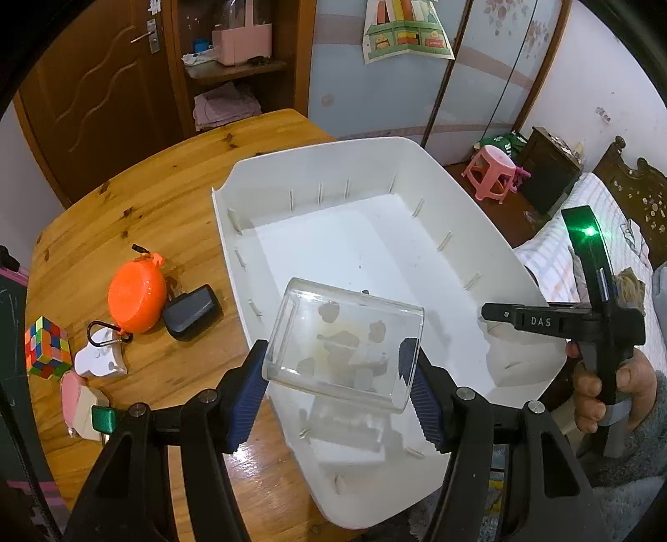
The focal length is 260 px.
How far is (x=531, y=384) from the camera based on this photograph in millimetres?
175

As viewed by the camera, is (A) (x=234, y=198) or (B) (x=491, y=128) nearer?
(A) (x=234, y=198)

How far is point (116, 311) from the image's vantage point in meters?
0.185

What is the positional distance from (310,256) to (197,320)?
0.448 ft

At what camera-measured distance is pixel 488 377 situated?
0.226 metres

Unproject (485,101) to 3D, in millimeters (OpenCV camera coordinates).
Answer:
(981, -1149, 1143)

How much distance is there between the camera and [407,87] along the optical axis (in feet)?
2.792

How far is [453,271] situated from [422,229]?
0.224ft

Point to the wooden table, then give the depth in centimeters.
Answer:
(138, 200), 30.5 centimeters

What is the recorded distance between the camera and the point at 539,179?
1.423m

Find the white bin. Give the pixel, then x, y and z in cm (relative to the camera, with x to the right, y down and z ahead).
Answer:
[441,196], at (12.5, -9.6, 27.0)

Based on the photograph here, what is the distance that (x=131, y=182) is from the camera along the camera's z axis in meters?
0.326

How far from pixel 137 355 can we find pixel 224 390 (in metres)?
0.213

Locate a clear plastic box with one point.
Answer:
[343, 344]

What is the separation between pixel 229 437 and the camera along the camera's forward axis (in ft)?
0.201

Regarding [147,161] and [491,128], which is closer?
[147,161]

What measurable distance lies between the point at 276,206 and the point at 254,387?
241 mm

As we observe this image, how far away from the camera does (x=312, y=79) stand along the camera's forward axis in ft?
2.136

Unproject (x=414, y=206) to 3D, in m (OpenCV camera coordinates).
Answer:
(0.106, -0.097, 0.320)

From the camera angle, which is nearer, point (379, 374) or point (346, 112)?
point (379, 374)
